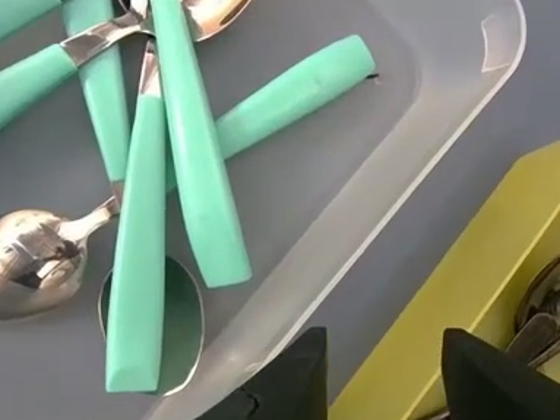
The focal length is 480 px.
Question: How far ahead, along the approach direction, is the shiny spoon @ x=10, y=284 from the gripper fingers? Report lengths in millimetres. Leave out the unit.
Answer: 67

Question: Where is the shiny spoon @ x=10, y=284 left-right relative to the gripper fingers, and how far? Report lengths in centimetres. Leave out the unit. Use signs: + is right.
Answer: -13.6

